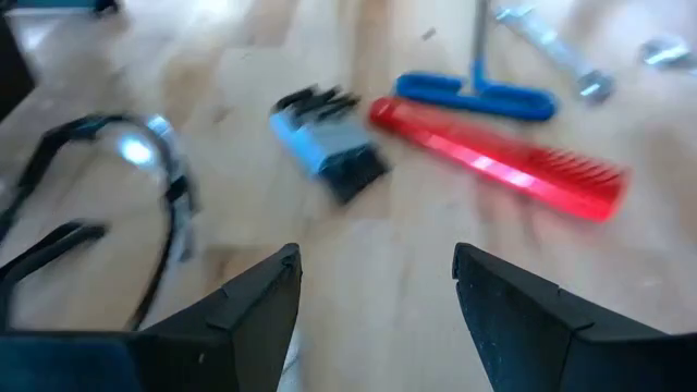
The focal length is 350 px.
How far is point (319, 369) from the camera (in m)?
0.14
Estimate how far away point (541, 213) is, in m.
0.18
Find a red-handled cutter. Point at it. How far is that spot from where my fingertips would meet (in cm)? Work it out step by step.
Where the fingertips would meet: at (383, 260), depth ≈ 11.0 cm
Red-handled cutter: at (570, 180), depth ≈ 17.2 cm
Forward = object depth - fingertip depth = 17.2 - 11.0 = 6.2 cm
Right of the fingertips ≈ 9.8 cm
Down from the fingertips ≈ -2.8 cm
Distance = sqrt(forward^2 + right^2 + down^2) = sqrt(6.2^2 + 9.8^2 + (-2.8)^2) = 11.9 cm
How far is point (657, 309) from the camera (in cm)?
14.8
